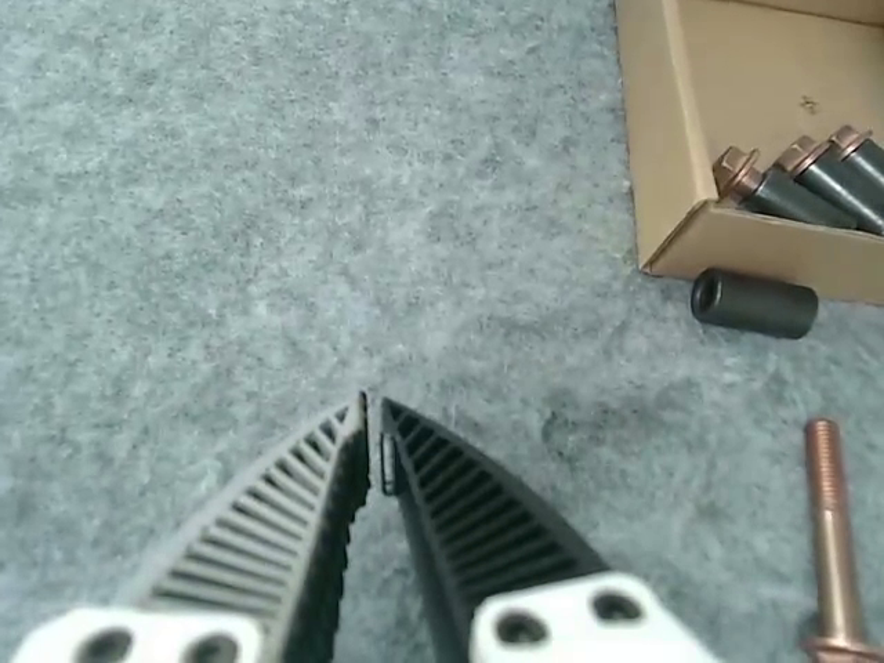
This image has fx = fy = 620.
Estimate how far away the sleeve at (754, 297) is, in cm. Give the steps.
Real size ~ 1.7 cm
Endpoints: (748, 331), (759, 276)
Size in pixels = sqrt((759 - 748)**2 + (331 - 276)**2) = 56 px
Depth = focal length * real size / size in pixels = 620 * 1.7 / 56 = 18.8 cm
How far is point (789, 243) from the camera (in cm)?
18.3
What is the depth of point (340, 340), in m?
0.182
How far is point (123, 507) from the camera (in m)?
0.155
